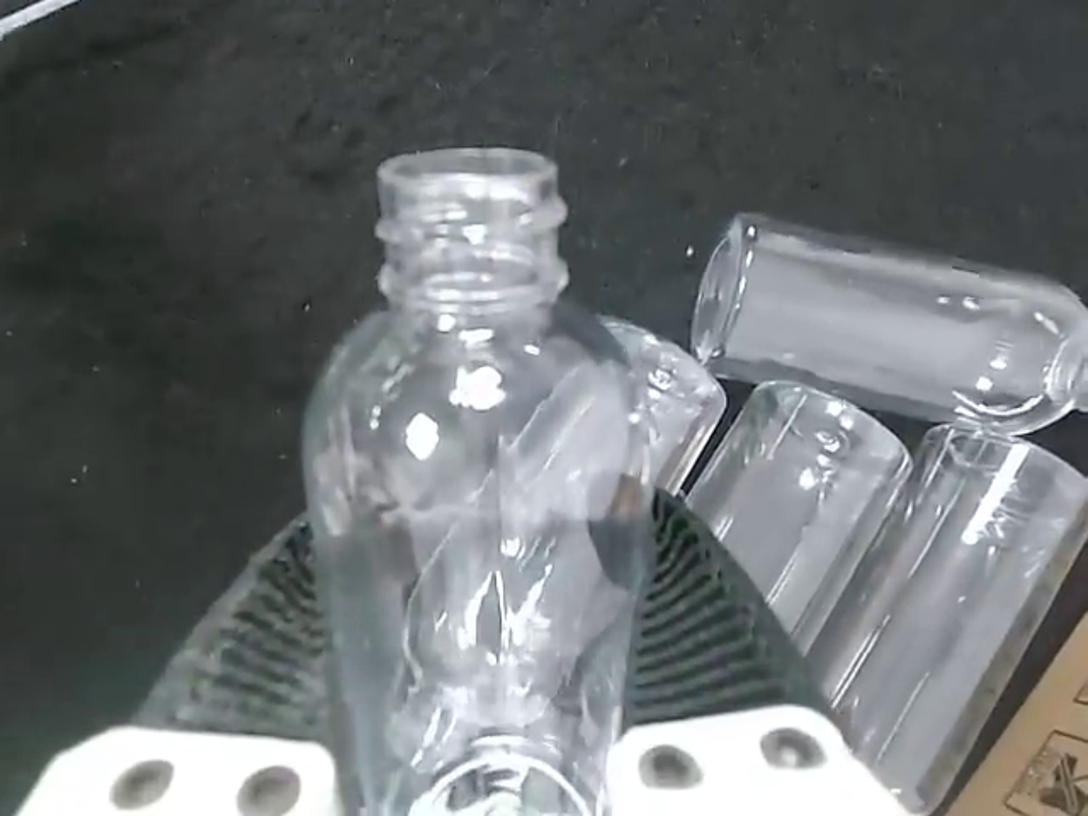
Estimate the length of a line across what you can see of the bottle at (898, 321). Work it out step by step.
Physical span: about 4.0 cm
Edges: (880, 408), (913, 252)
Apparent span = sqrt((913 - 880)^2 + (408 - 252)^2) = 159 px
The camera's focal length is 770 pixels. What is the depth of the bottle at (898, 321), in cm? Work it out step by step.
Distance from the camera = focal length * physical span / apparent span = 770 * 4.0 / 159 = 19.4 cm
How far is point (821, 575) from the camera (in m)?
0.193
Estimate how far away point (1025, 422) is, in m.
0.197
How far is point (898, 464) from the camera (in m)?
0.196
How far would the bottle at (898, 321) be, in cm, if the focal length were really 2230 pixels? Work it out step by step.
Distance from the camera = focal length * physical span / apparent span = 2230 * 4.0 / 159 = 56.1 cm
